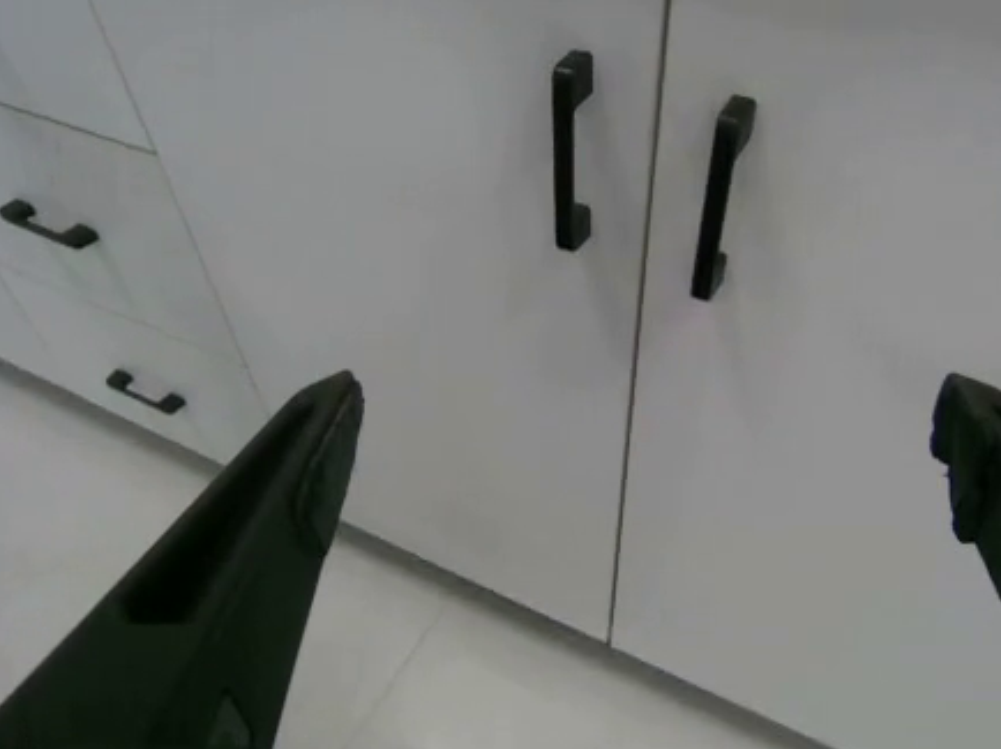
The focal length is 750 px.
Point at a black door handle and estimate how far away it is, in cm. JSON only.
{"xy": [734, 118], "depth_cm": 31.3}
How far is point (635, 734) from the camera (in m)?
0.796
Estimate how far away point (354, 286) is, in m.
0.548
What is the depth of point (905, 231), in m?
0.325
